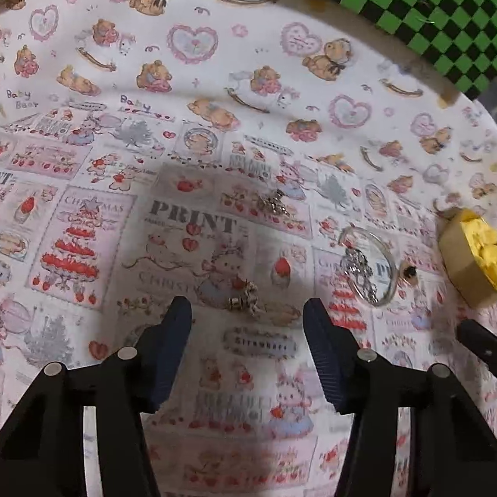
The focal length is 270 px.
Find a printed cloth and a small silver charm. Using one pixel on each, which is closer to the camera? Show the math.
Printed cloth: pixel (128, 107), depth ~ 19.7 cm
Small silver charm: pixel (248, 301), depth ~ 14.5 cm
Depths: 14.5 < 19.7
Answer: small silver charm
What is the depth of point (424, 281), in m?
0.206
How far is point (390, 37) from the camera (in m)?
0.125
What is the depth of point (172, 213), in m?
0.156
